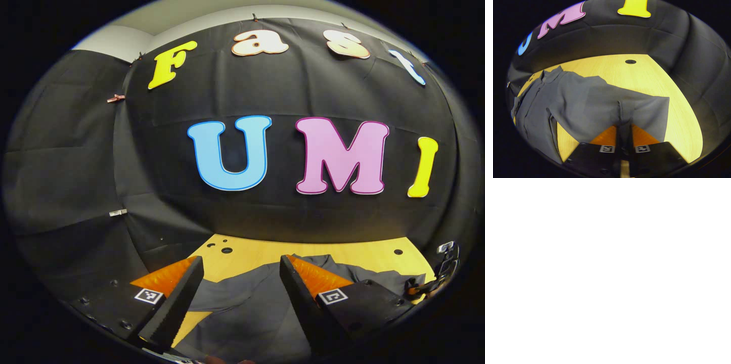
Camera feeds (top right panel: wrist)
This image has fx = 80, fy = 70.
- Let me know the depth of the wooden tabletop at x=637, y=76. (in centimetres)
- about 24.4 cm
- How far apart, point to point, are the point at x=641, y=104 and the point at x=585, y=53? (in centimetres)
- about 46.6 cm
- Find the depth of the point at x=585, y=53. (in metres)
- about 0.438 m
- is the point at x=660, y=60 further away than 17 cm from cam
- yes
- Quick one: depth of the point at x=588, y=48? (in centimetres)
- about 40.4 cm
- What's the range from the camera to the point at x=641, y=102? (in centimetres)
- about 16.0 cm
